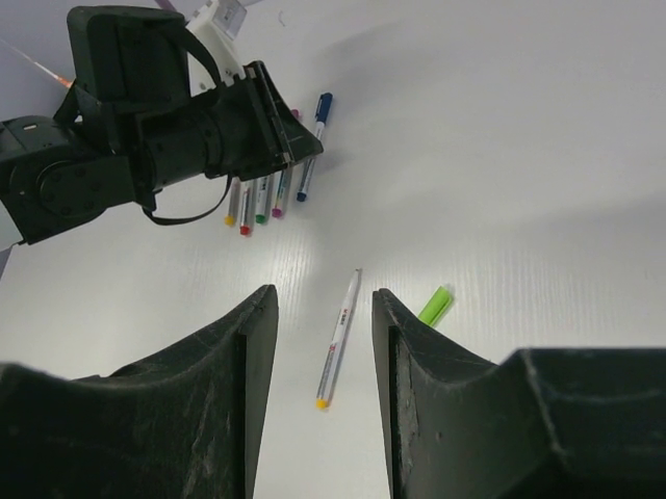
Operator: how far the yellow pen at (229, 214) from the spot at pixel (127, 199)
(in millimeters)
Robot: about 192 millimeters
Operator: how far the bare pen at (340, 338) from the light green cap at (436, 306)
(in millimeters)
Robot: about 92 millimeters
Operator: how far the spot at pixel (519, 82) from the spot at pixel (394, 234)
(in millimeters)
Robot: about 194 millimeters
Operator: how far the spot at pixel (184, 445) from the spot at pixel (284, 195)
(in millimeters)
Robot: about 420 millimeters
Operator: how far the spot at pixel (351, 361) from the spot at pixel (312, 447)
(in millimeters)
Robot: about 81 millimeters
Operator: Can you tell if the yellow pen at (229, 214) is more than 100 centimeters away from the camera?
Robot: no
